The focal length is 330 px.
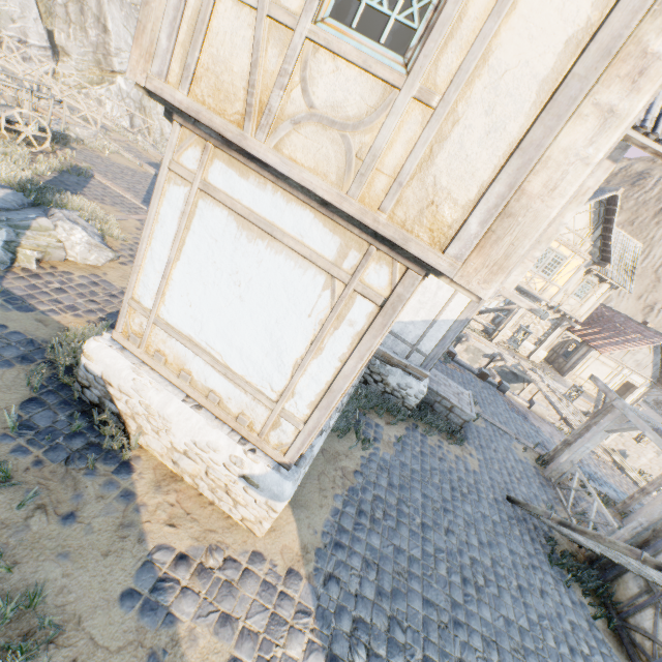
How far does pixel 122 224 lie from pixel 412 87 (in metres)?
9.88

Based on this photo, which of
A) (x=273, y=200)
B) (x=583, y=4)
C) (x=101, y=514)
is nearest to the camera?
(x=583, y=4)

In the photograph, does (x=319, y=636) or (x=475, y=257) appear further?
(x=319, y=636)

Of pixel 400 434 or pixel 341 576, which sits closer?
pixel 341 576

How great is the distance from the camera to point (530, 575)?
6223 mm

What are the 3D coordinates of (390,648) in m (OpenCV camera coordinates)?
(0.72, 3.86, 4.03)

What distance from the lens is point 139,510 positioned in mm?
3902

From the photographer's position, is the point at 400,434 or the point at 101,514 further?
the point at 400,434

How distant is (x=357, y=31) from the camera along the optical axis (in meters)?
2.55

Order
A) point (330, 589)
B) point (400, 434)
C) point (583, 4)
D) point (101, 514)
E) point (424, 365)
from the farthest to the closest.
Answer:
point (424, 365)
point (400, 434)
point (330, 589)
point (101, 514)
point (583, 4)

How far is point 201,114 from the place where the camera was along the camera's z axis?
10.1 ft

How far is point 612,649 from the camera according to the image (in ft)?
18.9

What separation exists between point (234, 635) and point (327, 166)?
15.4 ft

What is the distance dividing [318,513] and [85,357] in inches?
157

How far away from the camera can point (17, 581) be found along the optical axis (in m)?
2.97

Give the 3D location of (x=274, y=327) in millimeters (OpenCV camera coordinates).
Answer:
(-633, -41, 3717)

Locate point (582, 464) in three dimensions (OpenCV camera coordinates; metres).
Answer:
(9.33, 4.96, 12.26)

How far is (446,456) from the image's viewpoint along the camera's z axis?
26.7 ft

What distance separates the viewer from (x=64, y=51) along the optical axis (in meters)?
27.1

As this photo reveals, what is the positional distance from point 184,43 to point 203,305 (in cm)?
249

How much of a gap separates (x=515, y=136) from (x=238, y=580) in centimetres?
513

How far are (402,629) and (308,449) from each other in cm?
256

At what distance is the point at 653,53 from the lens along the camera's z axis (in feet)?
6.85
